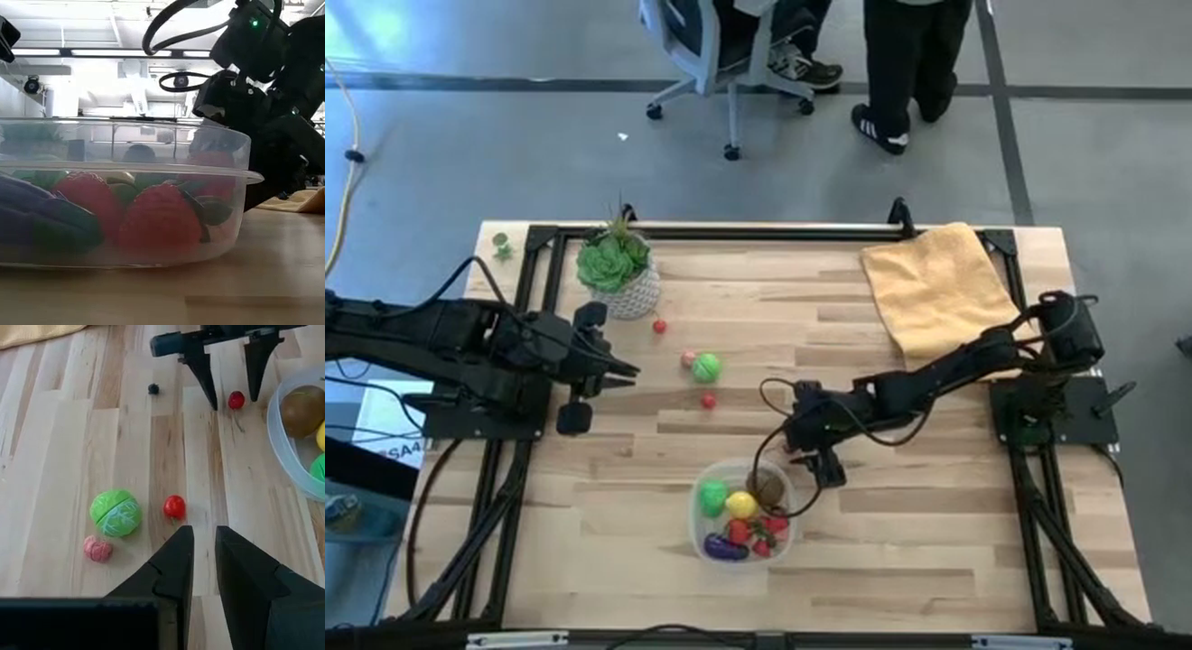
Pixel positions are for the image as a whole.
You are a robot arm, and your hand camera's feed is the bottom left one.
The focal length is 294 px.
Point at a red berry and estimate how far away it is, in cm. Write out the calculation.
Position in the image: (173, 507)
Endpoints: (162, 507), (185, 507)
Size in the image = 185 − 162 = 23 px
Real size ≈ 2.3 cm
Distance from the camera = focal length × real size / size in the image = 294 × 2.3 / 23 = 29.4 cm
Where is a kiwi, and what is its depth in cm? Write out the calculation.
Position in the image: (306, 408)
Endpoints: (304, 385), (307, 435)
Size in the image = √((307 − 304)² + (435 − 385)²) = 50 px
Real size ≈ 5.6 cm
Distance from the camera = focal length × real size / size in the image = 294 × 5.6 / 50 = 32.9 cm
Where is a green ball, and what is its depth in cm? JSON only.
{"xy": [114, 513], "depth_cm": 27.9}
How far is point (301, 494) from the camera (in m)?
0.315
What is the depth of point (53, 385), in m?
0.418
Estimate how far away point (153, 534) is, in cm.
30.6
